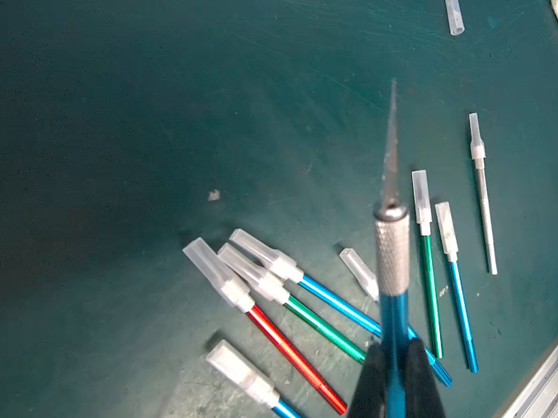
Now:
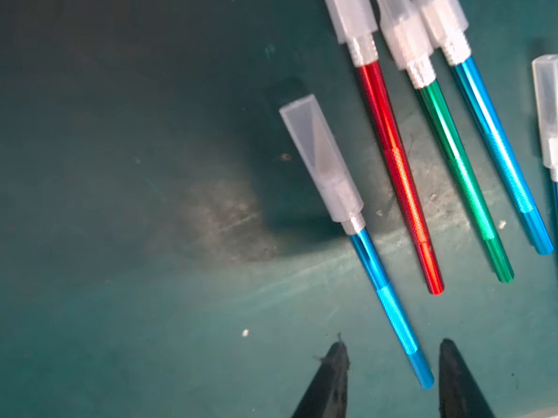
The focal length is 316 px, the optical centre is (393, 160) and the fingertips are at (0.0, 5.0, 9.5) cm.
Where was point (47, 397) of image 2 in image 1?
out of view
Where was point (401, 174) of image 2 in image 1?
[291, 353]
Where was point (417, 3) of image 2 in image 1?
[267, 267]
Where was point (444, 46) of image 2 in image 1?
[289, 277]
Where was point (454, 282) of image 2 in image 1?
[353, 396]
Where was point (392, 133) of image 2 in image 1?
[277, 334]
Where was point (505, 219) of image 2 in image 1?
[366, 340]
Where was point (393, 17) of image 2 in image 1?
[257, 280]
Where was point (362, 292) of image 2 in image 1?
out of view
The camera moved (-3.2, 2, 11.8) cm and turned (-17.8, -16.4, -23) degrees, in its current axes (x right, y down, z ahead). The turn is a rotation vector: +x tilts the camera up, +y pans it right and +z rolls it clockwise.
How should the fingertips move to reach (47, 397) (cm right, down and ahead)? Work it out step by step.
In image 1: out of view, so can't triangulate
Depth by eye ≈ 12.0 cm
Right of the camera ≈ -13.3 cm
Down from the camera ≈ 8.5 cm
From the fingertips = (right, down, depth) - fingertips = (-13.3, 8.5, 12.0) - (0.0, 5.0, 9.5) = (-13.3, 3.5, 2.5) cm
Would closing now pinch that exact spot? no
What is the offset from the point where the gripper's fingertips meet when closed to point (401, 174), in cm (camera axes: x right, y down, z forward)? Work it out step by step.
In image 1: (291, 353)
Lens distortion: small, but non-square pixels can throw off triangulation
Depth by eye ≈ 11.4 cm
Right of the camera = (x - centre x) · depth / focal length = (401 - 393) · 11.4 / 316 = 0.3 cm
Down from the camera = (y - centre y) · depth / focal length = (174 - 160) · 11.4 / 316 = 0.5 cm
From the fingertips = (right, down, depth) - fingertips = (0.3, 0.5, 11.4) - (0.0, 5.0, 9.5) = (0.3, -4.5, 1.9) cm
Would closing now pinch that exact spot? no
